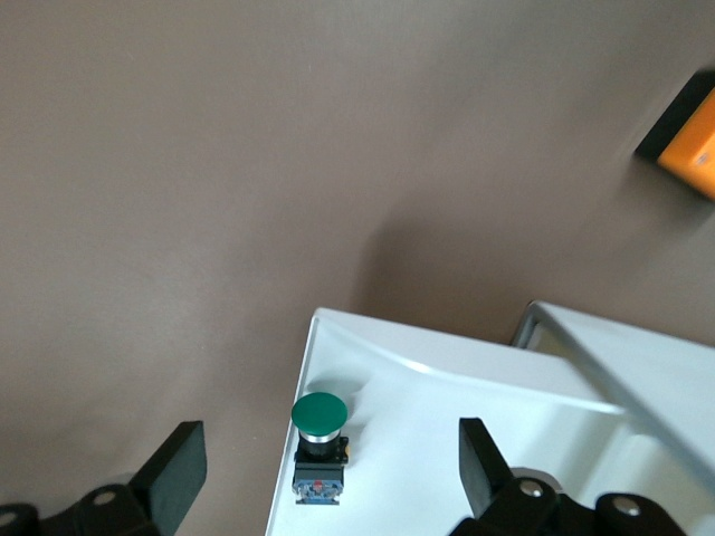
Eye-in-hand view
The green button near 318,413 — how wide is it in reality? 3.5 cm
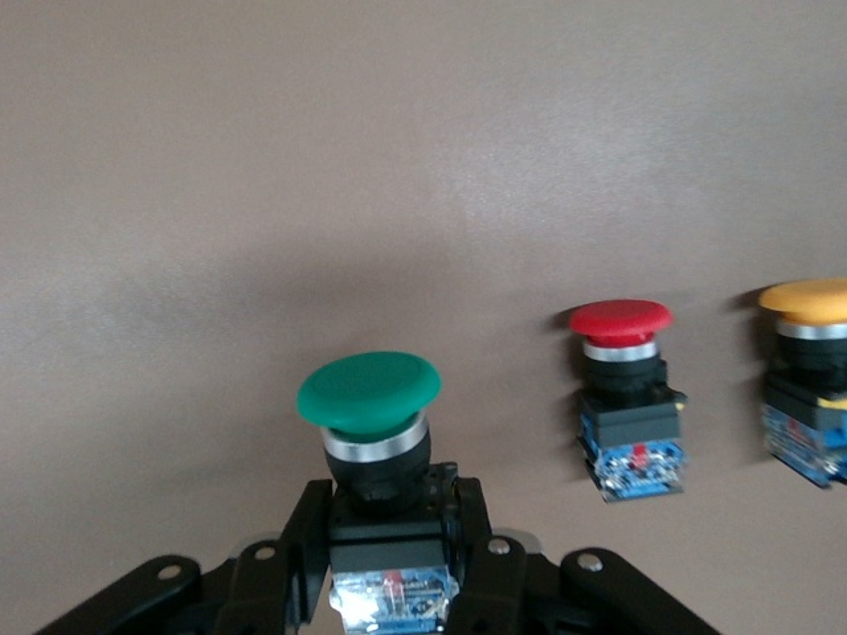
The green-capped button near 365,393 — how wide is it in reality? 3.7 cm
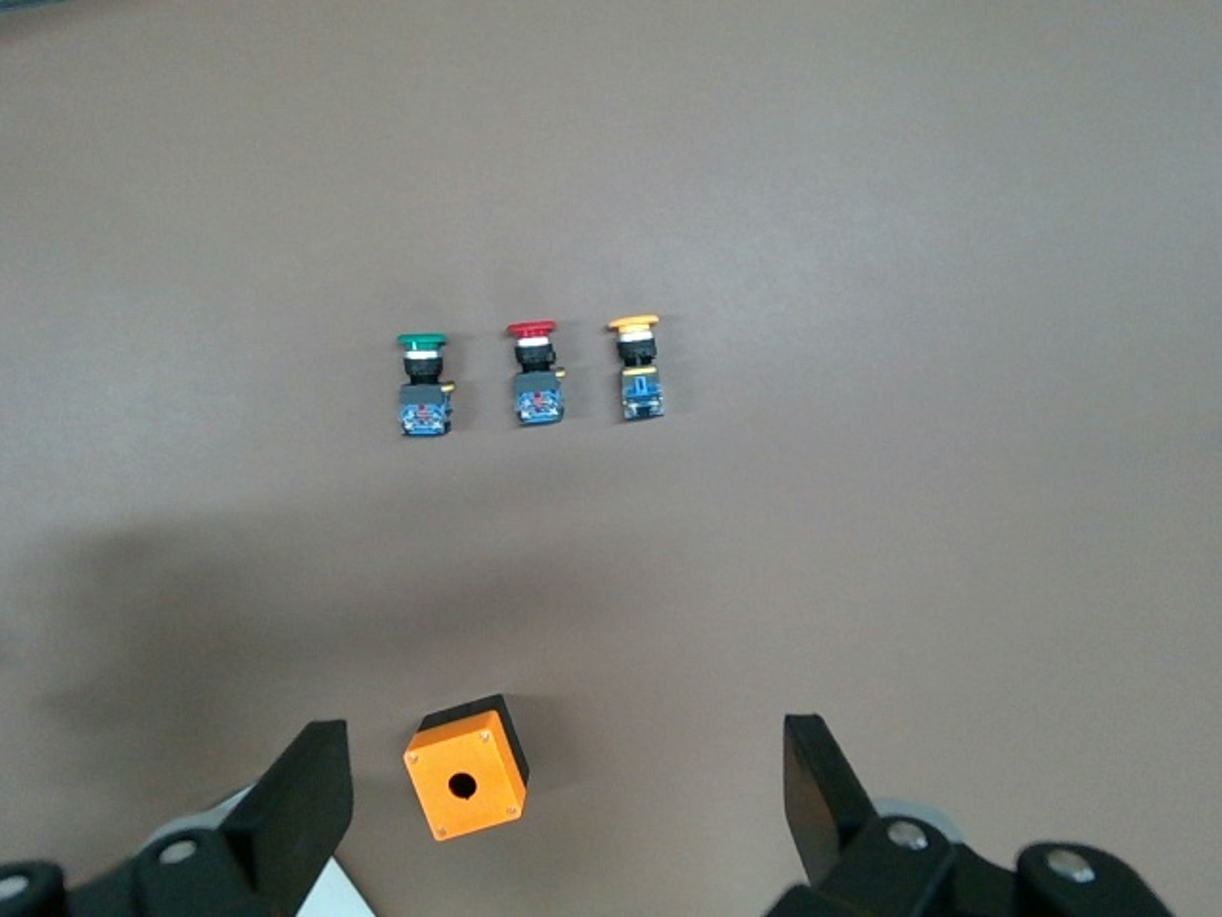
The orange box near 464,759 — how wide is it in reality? 8.5 cm
